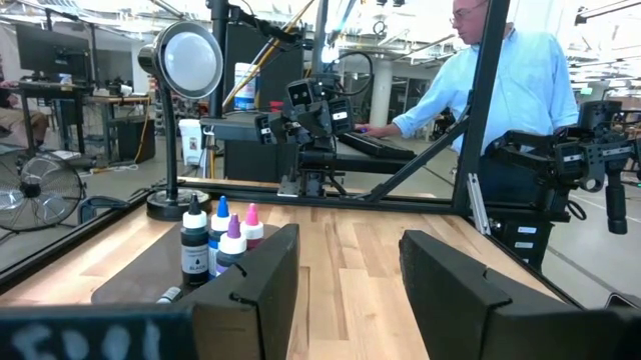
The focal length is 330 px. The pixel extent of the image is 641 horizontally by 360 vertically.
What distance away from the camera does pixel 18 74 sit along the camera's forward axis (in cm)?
274.5

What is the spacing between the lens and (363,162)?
99.0cm

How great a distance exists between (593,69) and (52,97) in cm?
558.9

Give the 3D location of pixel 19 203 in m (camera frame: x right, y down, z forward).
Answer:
(-1.572, 0.105, 1.661)

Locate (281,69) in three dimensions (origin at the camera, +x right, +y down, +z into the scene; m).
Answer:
(-0.175, -0.483, 1.373)

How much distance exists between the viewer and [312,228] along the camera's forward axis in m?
0.61

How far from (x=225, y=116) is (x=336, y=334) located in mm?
894

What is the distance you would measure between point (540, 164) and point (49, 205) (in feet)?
7.29

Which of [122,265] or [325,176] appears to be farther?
[325,176]

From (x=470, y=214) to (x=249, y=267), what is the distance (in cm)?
75.6

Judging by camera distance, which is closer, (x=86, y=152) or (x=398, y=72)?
(x=86, y=152)

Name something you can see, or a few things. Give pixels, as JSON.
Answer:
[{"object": "person", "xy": [501, 89]}]

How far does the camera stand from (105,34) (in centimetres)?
359.1

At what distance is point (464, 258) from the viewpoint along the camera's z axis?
8.1 cm

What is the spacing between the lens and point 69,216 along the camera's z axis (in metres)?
1.78

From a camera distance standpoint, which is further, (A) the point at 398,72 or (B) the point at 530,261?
(A) the point at 398,72

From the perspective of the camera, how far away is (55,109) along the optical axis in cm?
290.8

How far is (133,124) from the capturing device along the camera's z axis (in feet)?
11.36
